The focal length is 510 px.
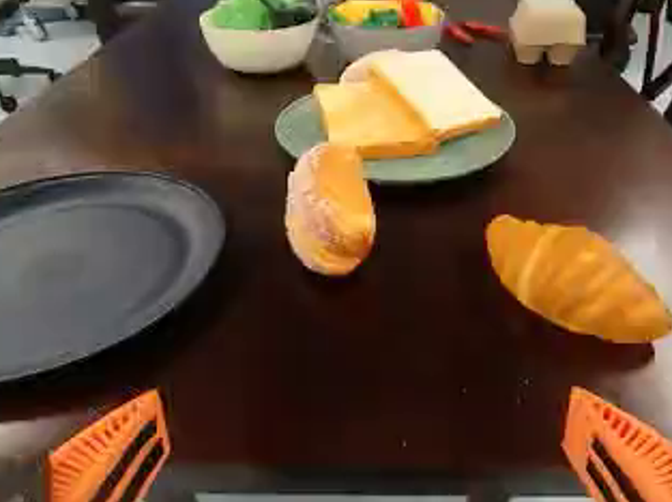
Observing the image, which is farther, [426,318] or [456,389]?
[426,318]

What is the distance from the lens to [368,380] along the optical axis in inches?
11.95

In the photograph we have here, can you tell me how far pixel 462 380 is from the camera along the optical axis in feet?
0.984

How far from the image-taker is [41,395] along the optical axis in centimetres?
30.4

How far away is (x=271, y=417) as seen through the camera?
28.6 cm

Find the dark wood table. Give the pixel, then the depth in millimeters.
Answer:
(368,412), 285 millimeters

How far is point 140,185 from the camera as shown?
19.20 inches

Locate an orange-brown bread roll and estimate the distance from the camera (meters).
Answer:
[331,209], 0.361 meters

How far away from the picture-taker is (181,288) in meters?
0.359

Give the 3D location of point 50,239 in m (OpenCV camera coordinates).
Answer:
(-0.231, -0.008, 0.433)

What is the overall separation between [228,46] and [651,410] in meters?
0.646

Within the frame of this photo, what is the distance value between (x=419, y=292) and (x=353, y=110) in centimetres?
25.9

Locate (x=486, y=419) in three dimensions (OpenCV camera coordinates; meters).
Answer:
(0.085, 0.095, 0.277)

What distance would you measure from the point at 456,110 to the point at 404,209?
0.470 ft

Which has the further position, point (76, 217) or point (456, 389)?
point (76, 217)

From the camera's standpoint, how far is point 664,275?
0.373m

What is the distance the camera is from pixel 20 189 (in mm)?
474

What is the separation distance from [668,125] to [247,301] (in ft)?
1.728

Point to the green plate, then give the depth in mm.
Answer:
(411, 170), 511 mm

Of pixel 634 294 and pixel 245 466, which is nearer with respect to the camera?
pixel 245 466

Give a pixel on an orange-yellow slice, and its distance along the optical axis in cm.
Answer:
[374,123], 54.2 cm
